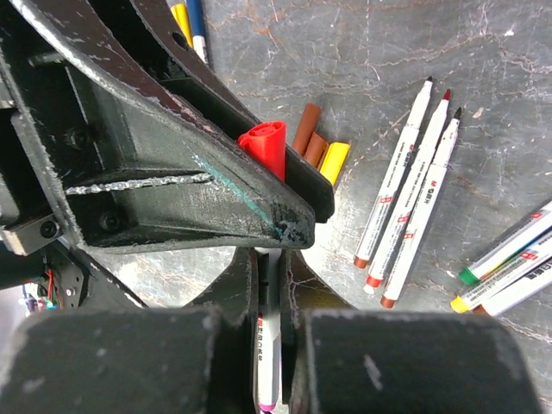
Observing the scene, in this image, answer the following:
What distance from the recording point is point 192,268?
328 millimetres

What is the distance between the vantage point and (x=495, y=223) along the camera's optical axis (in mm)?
200

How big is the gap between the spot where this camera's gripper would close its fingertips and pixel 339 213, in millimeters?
111

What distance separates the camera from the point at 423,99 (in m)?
0.21

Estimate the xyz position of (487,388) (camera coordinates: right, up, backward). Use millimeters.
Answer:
(19, -16, -30)

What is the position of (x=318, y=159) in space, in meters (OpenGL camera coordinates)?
(0.031, 0.035, -0.245)

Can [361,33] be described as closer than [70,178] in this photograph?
No

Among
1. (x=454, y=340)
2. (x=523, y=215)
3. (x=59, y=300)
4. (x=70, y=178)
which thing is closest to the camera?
(x=454, y=340)

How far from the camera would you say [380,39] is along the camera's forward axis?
0.730 feet

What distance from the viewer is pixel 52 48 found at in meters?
0.10

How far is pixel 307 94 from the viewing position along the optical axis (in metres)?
0.25

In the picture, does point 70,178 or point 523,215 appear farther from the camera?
point 523,215

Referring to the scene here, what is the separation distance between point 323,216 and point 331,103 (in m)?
0.16

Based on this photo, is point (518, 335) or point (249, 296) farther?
point (518, 335)

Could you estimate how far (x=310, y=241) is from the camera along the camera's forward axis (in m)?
0.10

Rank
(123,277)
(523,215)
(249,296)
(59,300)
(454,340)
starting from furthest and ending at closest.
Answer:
1. (59,300)
2. (123,277)
3. (523,215)
4. (249,296)
5. (454,340)

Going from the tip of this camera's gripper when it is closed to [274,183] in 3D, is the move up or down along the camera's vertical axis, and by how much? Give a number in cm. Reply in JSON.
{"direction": "up", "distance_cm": 2.4}

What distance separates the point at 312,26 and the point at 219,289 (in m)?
0.23

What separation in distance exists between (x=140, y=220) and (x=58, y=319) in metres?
0.09

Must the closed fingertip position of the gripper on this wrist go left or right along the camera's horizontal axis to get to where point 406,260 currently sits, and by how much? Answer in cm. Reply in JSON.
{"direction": "right", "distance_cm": 8.8}

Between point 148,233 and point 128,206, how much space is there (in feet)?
0.04

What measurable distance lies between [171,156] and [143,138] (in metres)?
0.01

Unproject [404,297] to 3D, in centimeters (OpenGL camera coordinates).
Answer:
(8.8, -6.1, -23.0)

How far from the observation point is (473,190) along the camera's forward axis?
0.20m

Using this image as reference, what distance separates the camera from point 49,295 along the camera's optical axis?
1.471 ft

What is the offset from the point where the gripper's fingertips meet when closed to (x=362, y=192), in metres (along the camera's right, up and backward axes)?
(0.063, 0.028, -0.088)

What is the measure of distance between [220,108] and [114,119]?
1.31 inches
